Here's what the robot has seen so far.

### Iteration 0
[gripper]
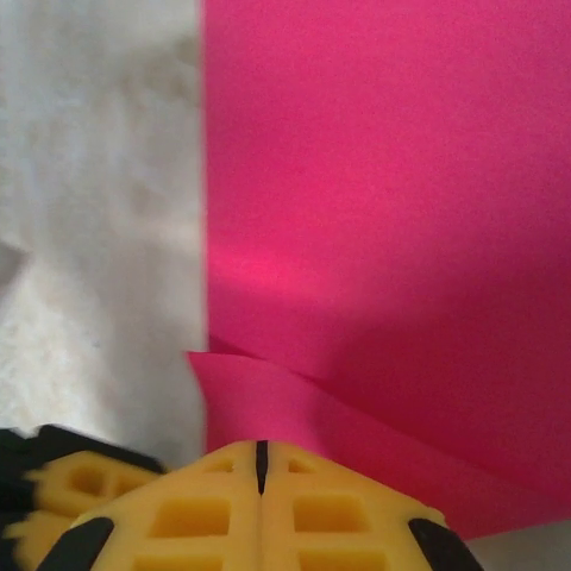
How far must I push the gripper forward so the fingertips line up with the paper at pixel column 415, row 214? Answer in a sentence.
Along the tool axis, the paper at pixel column 415, row 214 sits beyond the tool tip by 1.4 centimetres.


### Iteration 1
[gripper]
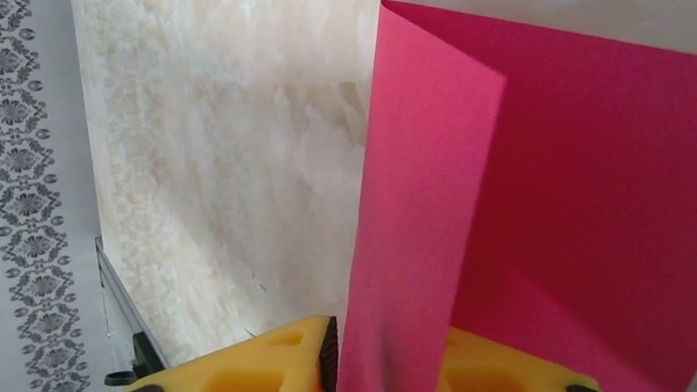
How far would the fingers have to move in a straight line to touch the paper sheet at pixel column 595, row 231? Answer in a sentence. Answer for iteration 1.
The Euclidean distance from the gripper fingertips to the paper sheet at pixel column 595, row 231 is 5.0 centimetres.

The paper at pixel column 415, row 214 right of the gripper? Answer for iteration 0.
Yes

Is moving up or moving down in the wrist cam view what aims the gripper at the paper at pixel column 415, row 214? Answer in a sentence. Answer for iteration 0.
In the camera picture, the vertical way to aim at the paper at pixel column 415, row 214 is up.

